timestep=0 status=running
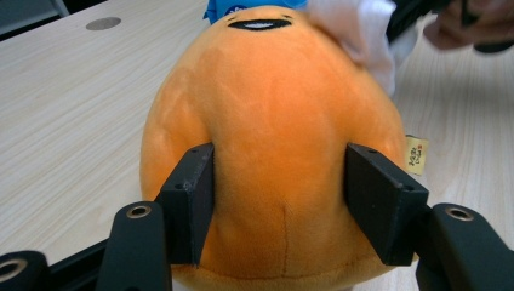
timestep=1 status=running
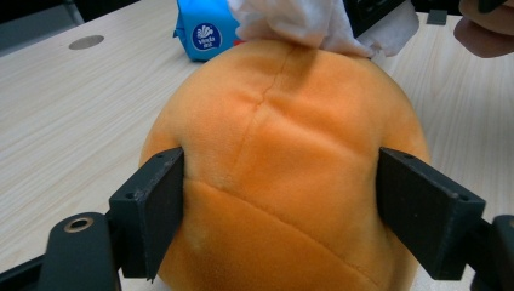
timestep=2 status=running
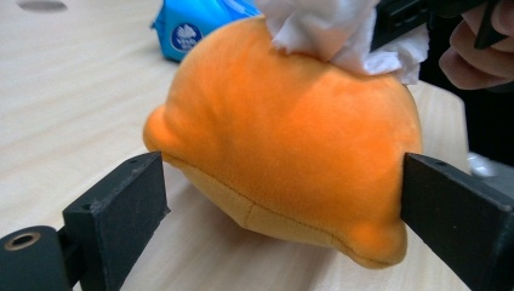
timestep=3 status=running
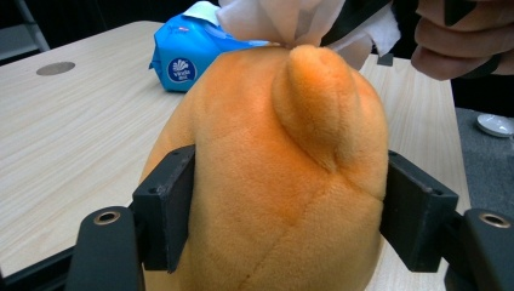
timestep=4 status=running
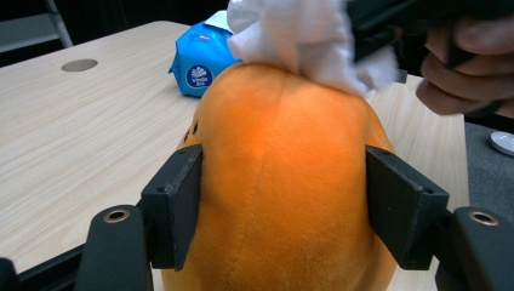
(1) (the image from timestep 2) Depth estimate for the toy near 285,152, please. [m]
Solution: 0.083 meters
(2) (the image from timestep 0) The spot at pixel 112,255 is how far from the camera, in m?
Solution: 0.051 meters
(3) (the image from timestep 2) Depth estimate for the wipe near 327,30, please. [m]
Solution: 0.088 meters
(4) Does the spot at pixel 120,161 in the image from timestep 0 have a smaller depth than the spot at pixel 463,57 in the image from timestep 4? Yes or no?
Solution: no
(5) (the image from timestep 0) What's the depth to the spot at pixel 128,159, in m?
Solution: 0.198 meters
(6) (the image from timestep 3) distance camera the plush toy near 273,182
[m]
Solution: 0.070 meters
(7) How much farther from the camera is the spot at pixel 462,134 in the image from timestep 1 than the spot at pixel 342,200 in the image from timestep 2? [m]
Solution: 0.113 meters
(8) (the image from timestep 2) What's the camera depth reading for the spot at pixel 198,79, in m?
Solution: 0.093 meters
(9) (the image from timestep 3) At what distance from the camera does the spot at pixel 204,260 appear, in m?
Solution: 0.074 meters
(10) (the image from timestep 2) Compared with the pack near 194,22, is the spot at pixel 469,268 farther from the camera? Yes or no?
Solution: no
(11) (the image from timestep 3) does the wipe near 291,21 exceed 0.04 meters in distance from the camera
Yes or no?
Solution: yes
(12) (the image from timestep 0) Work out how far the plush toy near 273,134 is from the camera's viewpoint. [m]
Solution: 0.087 meters
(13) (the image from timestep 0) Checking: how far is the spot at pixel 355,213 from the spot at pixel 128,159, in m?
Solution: 0.171 meters
